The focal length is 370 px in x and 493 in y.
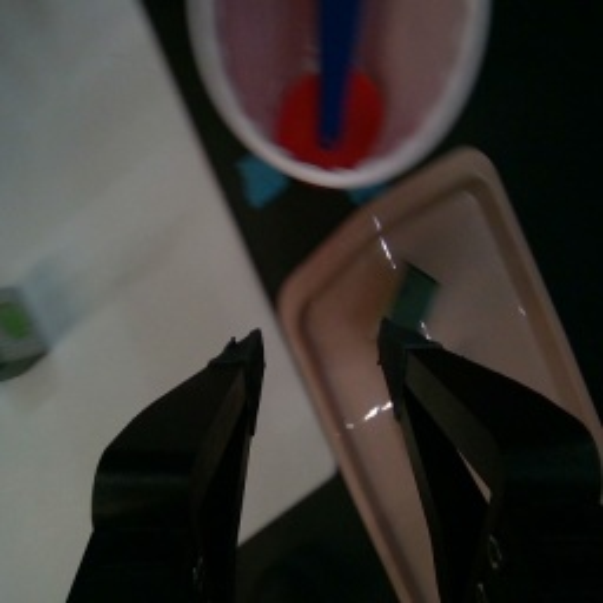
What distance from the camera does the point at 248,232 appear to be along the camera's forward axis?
0.24 metres

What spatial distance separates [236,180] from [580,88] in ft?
0.77

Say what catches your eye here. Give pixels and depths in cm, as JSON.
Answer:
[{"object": "tray", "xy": [481, 316], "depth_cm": 24.6}]

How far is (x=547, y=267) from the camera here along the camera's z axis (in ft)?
0.81

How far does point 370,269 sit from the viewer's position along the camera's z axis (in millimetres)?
243

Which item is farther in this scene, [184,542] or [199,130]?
[199,130]

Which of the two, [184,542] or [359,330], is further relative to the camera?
[359,330]

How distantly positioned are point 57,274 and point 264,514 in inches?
7.02

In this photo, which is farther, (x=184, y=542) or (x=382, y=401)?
(x=382, y=401)

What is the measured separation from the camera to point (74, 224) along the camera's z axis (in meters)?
0.23

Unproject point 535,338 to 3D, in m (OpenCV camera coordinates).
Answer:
(0.156, 0.018, 0.245)

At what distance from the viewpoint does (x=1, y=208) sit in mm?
234

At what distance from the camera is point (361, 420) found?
0.24 metres

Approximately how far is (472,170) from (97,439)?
0.884ft

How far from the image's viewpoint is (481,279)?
0.804ft

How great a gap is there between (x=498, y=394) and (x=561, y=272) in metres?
0.21

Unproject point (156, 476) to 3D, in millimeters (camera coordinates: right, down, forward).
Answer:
(-29, 25, 71)

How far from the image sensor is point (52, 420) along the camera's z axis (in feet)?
0.77
